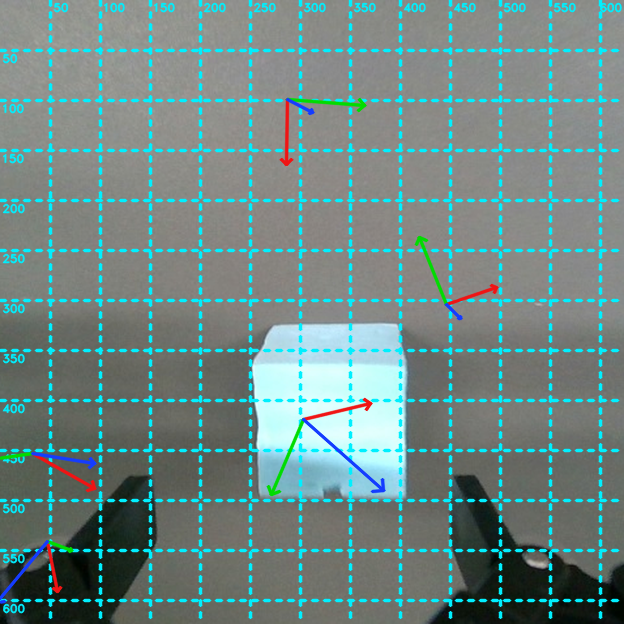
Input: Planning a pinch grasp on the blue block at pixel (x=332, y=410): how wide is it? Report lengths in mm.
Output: That'd be about 60 millimeters.
